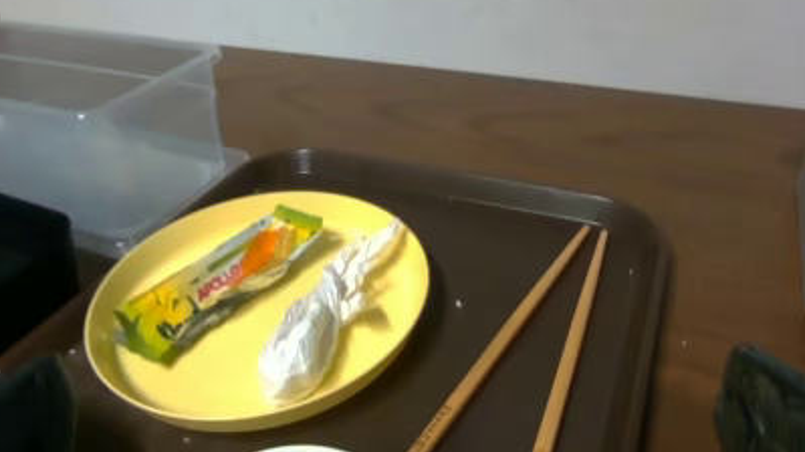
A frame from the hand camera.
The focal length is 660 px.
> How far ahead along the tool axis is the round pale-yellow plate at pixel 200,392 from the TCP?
0.172 meters along the approach axis.
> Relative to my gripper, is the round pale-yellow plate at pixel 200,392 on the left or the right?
I'm going with left.
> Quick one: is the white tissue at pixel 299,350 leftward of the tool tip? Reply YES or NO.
YES.
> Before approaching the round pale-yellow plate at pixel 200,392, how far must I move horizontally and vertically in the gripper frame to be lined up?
Move 0.089 meters to the left and 0.160 meters down.
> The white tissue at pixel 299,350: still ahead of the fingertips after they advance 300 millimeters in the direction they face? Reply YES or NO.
NO.
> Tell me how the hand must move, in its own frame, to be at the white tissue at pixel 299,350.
The TCP reaches the white tissue at pixel 299,350 after a tool-frame translation of 0.039 meters to the left, 0.130 meters down and 0.167 meters forward.
